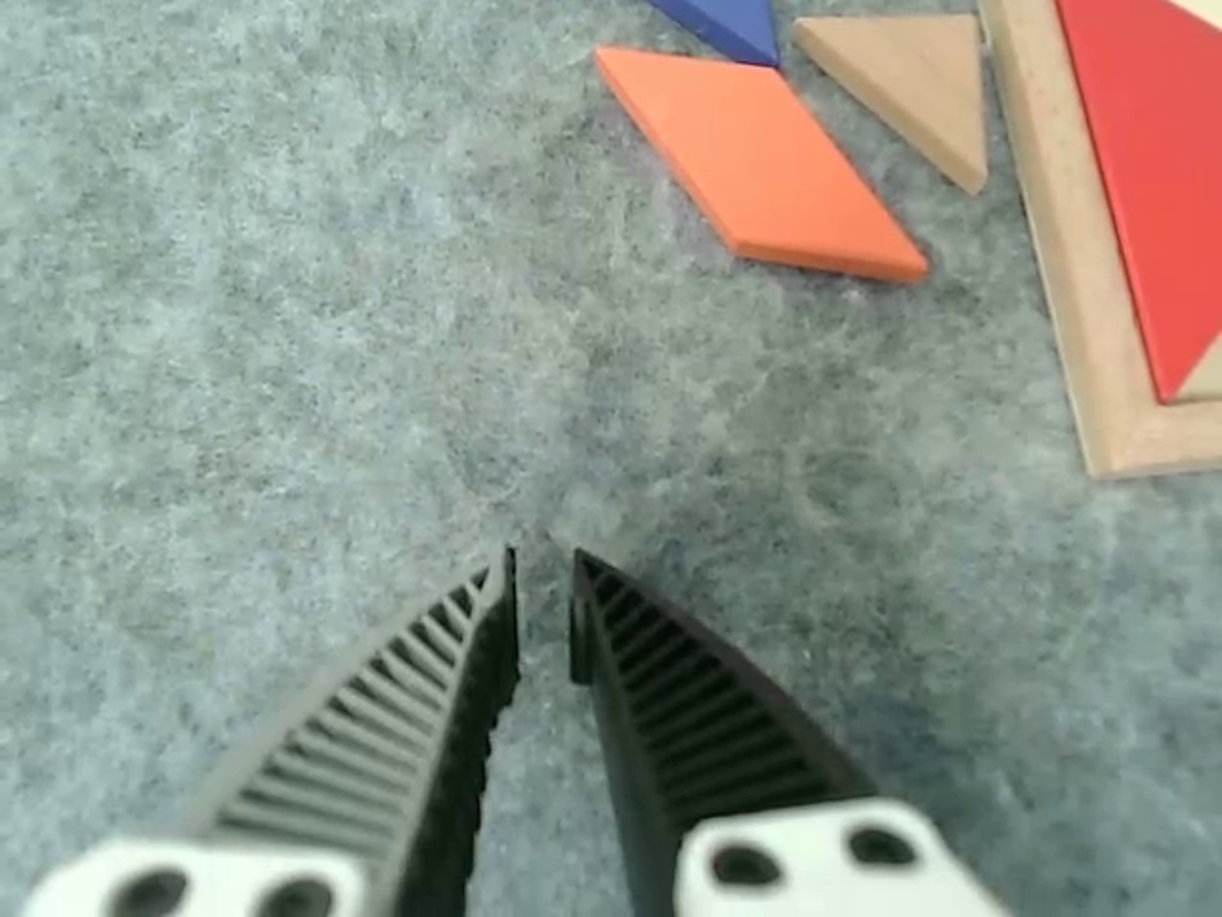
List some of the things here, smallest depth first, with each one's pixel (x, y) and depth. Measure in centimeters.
- wooden puzzle tray: [1123, 426]; 14.0 cm
- orange parallelogram block: [770, 180]; 15.4 cm
- red triangle block: [1148, 73]; 15.4 cm
- wooden triangle block: [921, 75]; 15.9 cm

